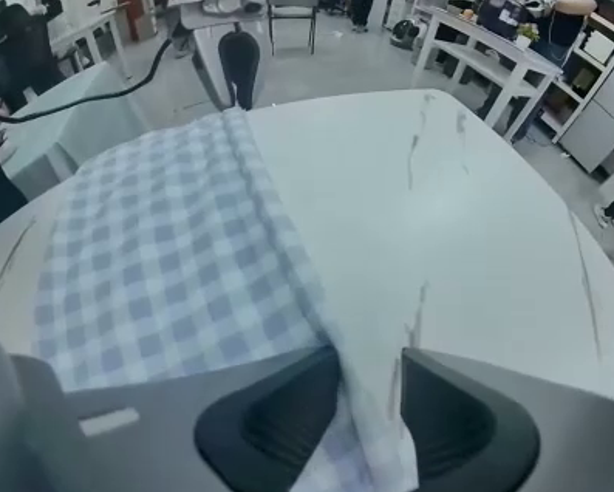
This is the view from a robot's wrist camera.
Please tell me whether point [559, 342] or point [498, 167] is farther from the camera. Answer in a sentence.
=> Point [498, 167], it's more distant.
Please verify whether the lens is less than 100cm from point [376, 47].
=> No
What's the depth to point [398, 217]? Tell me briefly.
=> 15.6cm.
